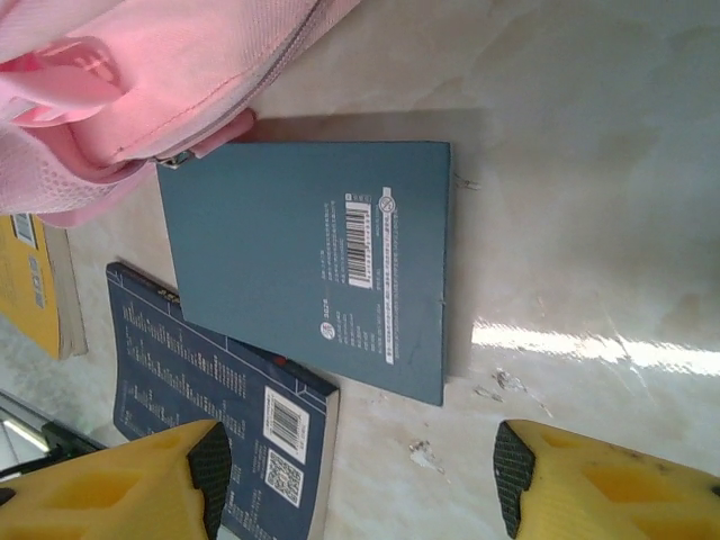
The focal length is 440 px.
From the camera, how far is the teal book at 316,271? No need to be exact. -> Estimated at 17 cm.
I'd like to know which is nearer the camera: the dark blue book at 215,406 or the surface at 647,489. -> Pretty sure it's the surface at 647,489.
Depth to the surface at 174,468, please. No need to be exact. -> Depth: 7 cm.
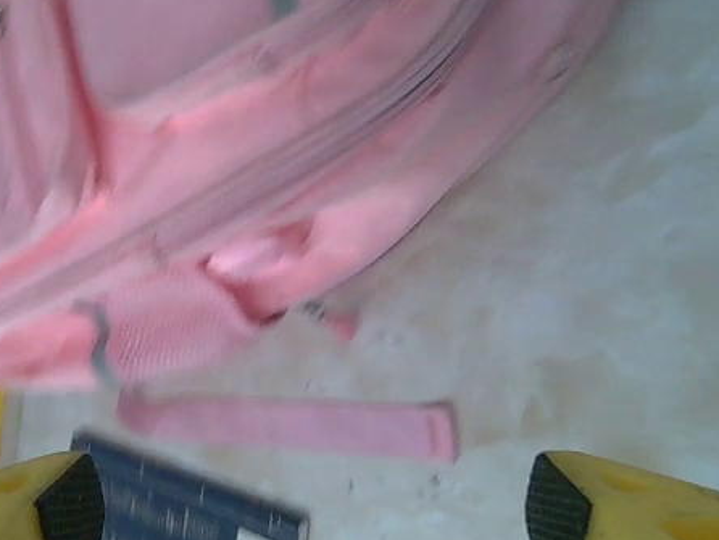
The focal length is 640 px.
From the camera, how far is the bag at 247,60? No need to be exact. -> Estimated at 22 cm.
I'd like to know which is nearer the camera: the surface at 687,218 or the surface at 371,458. -> Pretty sure it's the surface at 687,218.
Depth to the surface at 510,270, please. No need to be exact. -> Depth: 30 cm.
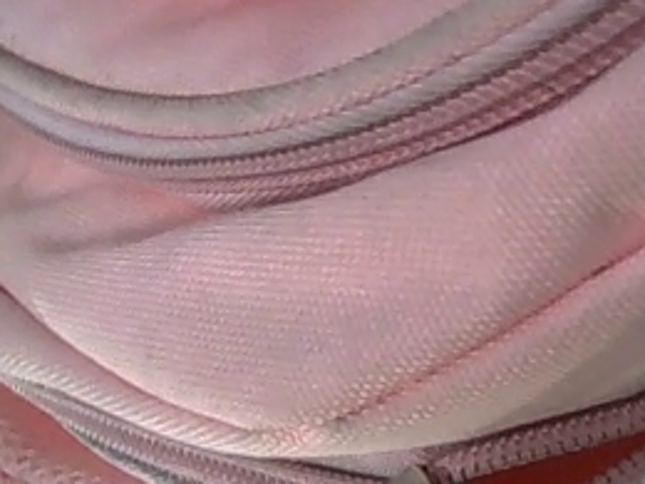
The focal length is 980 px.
From the camera, how far is the surface at 519,328? No need to be exact. -> Estimated at 9 cm.
Depth to the surface at 445,234, please. No need to be exact. -> Depth: 9 cm.
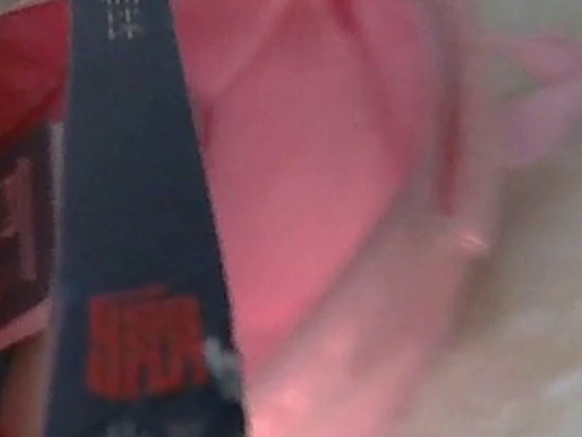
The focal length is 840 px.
From the camera, how far is the surface at 435,293? No need to be exact. -> Estimated at 34 cm.
Depth to the surface at 84,222, please. No need to be exact. -> Depth: 7 cm.
